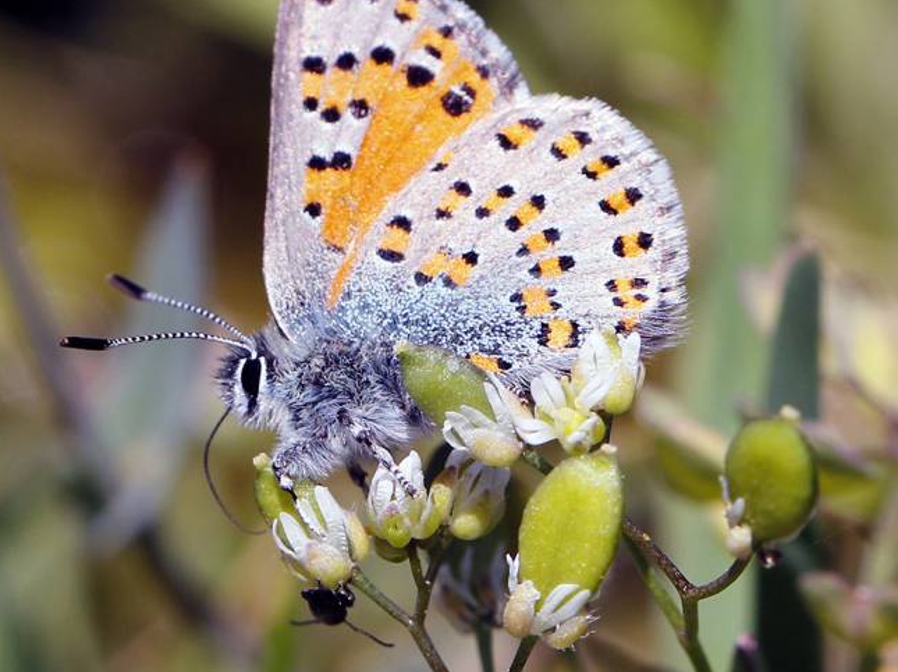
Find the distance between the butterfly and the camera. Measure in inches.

3.9

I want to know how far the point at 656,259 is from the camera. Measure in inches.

3.7

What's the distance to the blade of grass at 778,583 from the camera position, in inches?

3.5

